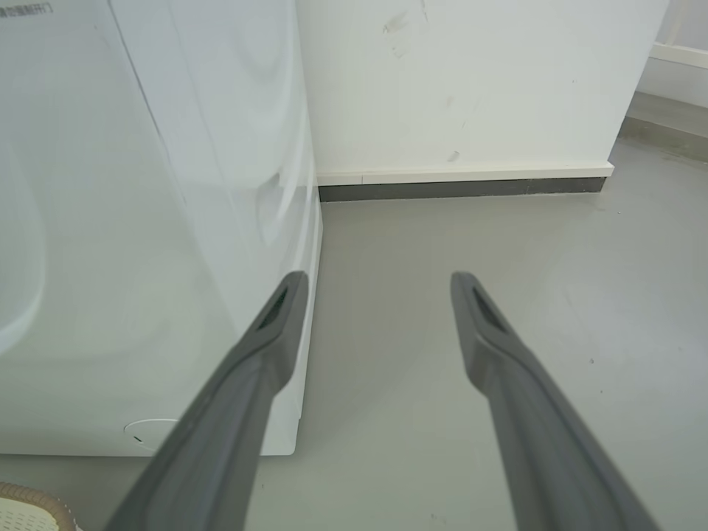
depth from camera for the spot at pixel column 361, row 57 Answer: 67.8 cm
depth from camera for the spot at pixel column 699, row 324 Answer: 55.8 cm
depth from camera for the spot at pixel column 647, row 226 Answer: 75.3 cm
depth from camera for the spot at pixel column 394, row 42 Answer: 65.7 cm
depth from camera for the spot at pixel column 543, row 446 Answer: 6.2 cm
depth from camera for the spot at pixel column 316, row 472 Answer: 44.3 cm
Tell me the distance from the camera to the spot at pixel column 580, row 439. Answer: 6.1 cm
